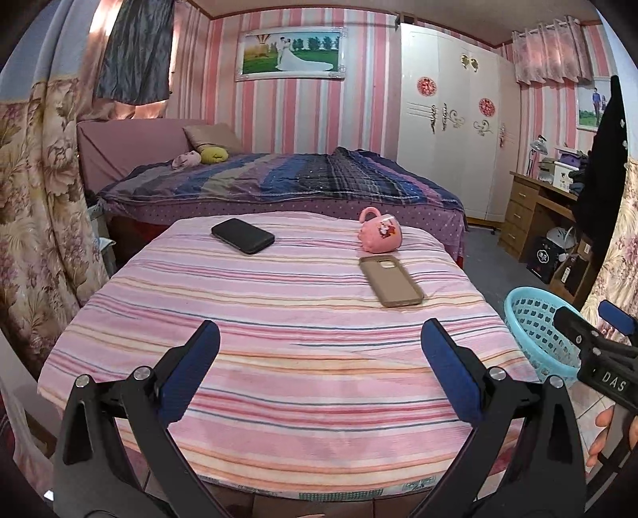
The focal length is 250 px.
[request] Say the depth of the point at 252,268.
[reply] 0.431 meters.
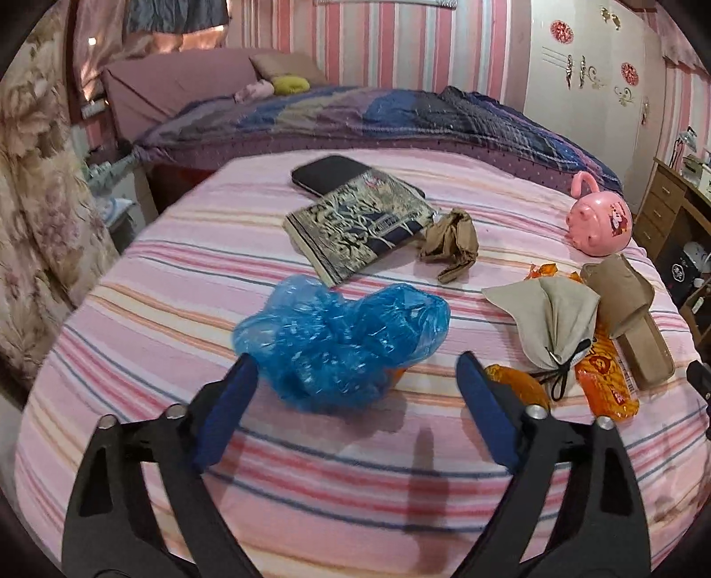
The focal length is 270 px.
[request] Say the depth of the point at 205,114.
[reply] 0.968 meters.
